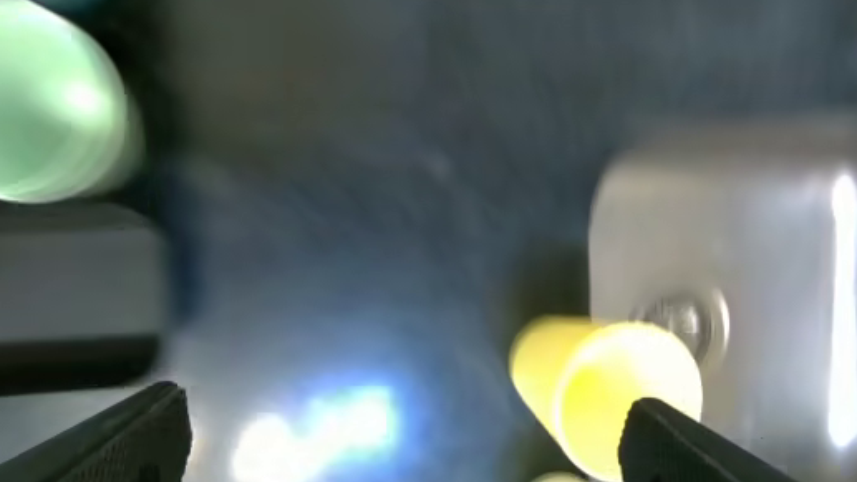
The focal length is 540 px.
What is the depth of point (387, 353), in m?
0.31
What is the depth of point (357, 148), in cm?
30.1
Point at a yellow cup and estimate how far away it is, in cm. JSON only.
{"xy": [590, 366], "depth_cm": 24.2}
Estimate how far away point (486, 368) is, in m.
0.32
